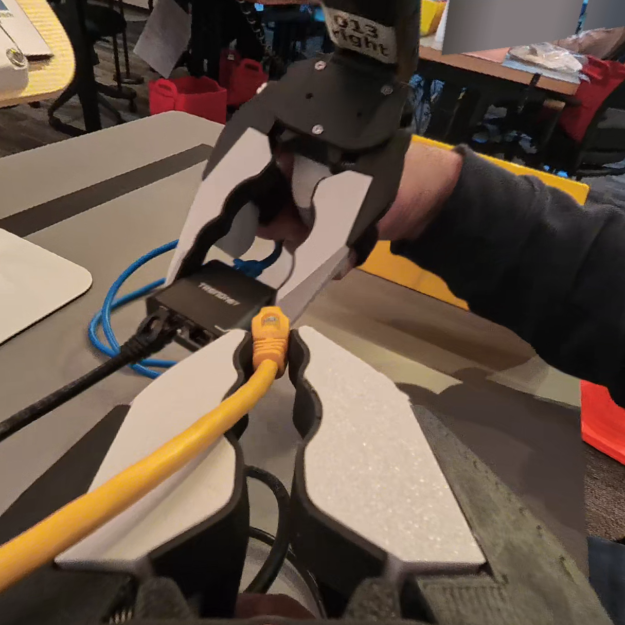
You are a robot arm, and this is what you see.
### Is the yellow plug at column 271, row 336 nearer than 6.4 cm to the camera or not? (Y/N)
N

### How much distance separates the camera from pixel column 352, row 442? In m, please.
~0.082 m

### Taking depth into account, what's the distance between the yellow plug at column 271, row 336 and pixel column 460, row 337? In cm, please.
~36.0 cm

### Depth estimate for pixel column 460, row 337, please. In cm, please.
~44.9 cm

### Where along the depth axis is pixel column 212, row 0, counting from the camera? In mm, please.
~2929 mm

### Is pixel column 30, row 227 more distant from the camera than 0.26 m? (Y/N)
Y

